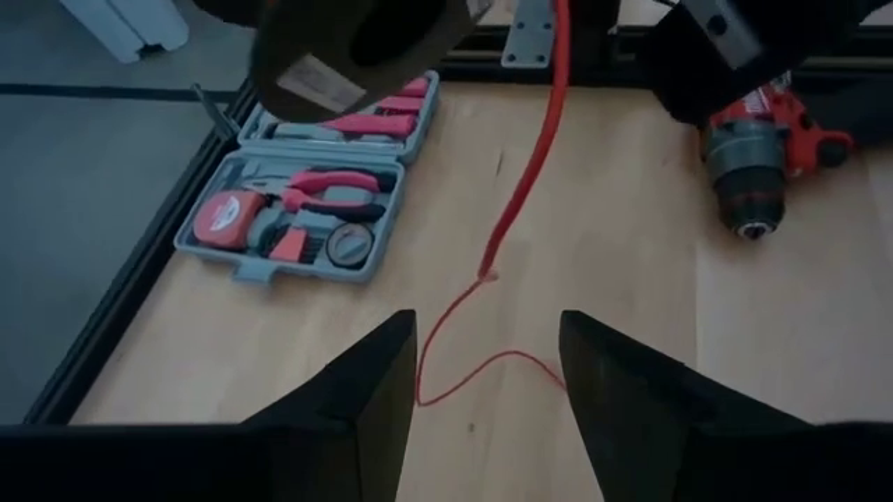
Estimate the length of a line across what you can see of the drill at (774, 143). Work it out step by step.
Actual size ≈ 9.5 cm
Opposite edges: (716, 198), (807, 113)
Size in the image = √((807 - 716)² + (198 - 113)²) = 125 px
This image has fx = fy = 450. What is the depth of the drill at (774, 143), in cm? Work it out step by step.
Distance = focal length × actual size / size in the image = 450 × 9.5 / 125 = 34.2 cm
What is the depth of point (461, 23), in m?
0.109
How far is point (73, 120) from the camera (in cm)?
197.9
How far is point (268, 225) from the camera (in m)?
0.420
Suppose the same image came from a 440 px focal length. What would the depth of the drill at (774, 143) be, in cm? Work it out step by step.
Distance = focal length × actual size / size in the image = 440 × 9.5 / 125 = 33.4 cm
